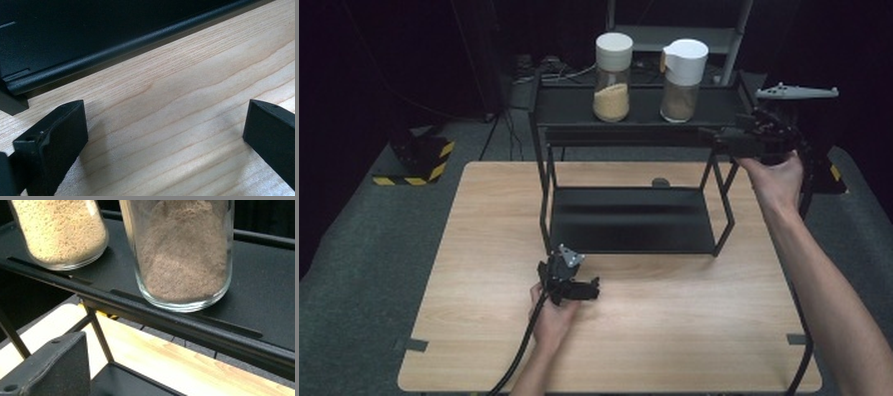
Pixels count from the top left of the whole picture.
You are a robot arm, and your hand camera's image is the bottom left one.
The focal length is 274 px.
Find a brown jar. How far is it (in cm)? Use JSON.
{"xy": [181, 243], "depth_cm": 13.0}
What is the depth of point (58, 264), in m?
0.207
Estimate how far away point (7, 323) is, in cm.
32.8
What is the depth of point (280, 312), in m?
0.158
